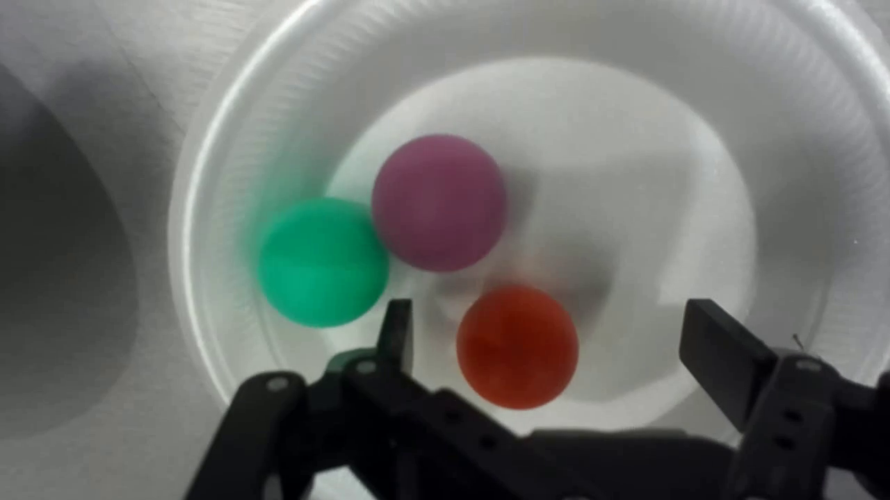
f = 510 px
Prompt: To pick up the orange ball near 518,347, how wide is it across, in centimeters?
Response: About 4.2 cm.

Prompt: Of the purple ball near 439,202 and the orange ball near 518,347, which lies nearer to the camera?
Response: Closer: the purple ball

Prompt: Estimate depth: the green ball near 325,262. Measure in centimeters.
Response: 15.4 cm from the camera.

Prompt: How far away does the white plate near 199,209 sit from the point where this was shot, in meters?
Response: Somewhere near 0.159 m.

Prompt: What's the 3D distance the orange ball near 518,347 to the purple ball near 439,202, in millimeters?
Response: roughly 58 mm

